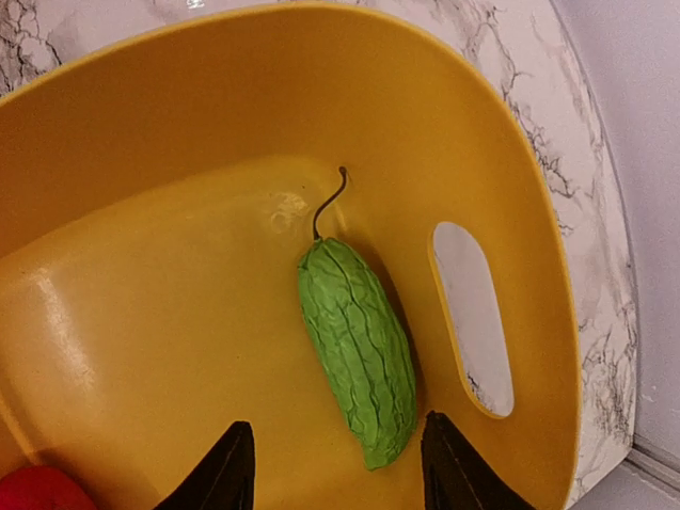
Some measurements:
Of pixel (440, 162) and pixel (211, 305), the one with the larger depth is pixel (211, 305).
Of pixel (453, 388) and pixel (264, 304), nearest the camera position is pixel (453, 388).
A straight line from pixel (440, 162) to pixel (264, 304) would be 11 cm long.
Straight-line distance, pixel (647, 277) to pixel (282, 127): 34 cm.
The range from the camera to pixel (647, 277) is 26 cm.
